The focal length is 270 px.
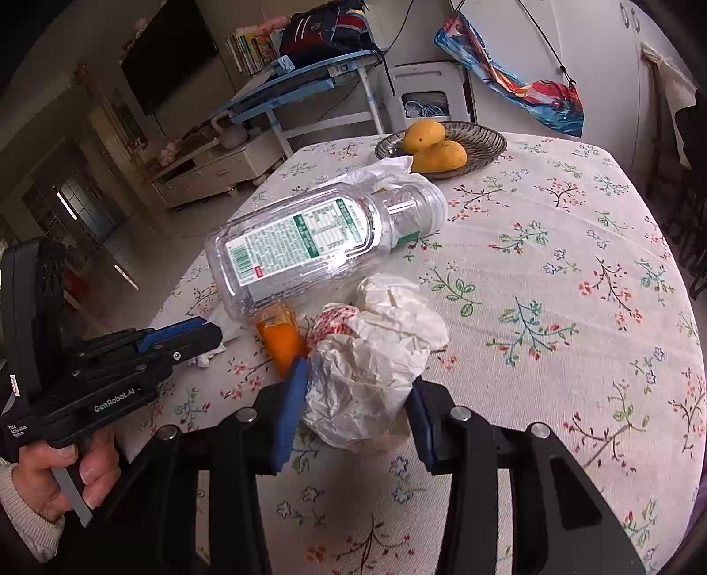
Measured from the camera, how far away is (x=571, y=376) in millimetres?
102

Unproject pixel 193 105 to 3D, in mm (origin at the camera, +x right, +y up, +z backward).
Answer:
(-1226, 1468, -1423)

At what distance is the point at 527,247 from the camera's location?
16.1cm

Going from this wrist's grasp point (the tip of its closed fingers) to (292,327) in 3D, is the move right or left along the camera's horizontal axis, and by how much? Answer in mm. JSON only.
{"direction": "left", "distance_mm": 38}

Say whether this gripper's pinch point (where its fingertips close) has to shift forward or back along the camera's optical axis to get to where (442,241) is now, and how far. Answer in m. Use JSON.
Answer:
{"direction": "forward", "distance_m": 0.060}

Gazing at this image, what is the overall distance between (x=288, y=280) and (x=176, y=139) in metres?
2.404

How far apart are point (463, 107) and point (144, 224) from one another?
130.62 inches

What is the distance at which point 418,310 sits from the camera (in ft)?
0.421

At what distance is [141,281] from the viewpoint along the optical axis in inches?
59.78

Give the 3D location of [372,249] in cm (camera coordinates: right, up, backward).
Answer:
(1.1, 2.7, -15.3)

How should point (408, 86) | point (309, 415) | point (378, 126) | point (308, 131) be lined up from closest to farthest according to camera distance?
point (309, 415) → point (408, 86) → point (378, 126) → point (308, 131)

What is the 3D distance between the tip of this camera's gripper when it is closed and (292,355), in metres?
0.039

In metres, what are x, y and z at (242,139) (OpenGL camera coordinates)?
(-0.640, 0.908, -1.280)

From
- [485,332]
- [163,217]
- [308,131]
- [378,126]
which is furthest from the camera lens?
[163,217]

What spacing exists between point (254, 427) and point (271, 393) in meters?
0.019

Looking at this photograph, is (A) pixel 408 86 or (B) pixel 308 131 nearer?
(A) pixel 408 86

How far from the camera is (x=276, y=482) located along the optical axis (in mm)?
115

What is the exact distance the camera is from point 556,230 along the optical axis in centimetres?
16.0

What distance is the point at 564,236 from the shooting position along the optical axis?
154mm

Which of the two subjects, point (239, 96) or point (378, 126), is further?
point (378, 126)

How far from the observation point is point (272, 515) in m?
0.103

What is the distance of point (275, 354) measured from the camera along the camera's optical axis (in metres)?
0.149

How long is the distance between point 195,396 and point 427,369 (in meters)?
0.161

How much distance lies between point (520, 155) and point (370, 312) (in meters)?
0.266

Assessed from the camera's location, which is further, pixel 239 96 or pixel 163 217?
pixel 163 217

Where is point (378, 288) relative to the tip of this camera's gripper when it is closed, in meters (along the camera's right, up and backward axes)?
(0.011, 0.041, -0.006)

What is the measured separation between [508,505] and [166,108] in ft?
9.114
